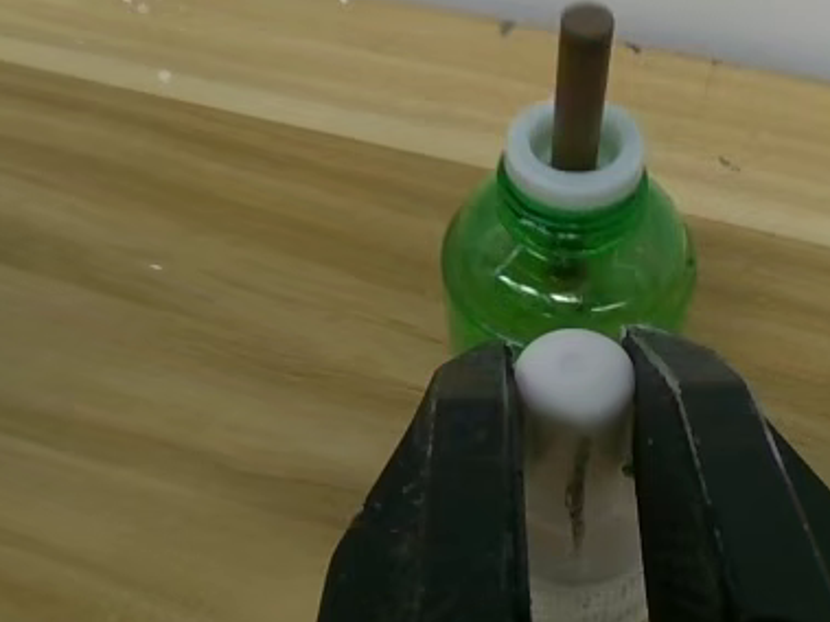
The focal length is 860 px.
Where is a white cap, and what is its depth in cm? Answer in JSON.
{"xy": [574, 379], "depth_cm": 8.9}
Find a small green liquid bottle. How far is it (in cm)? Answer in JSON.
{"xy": [550, 248], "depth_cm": 11.3}
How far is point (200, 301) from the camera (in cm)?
19.0
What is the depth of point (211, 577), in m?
0.152
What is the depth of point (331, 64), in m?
0.239
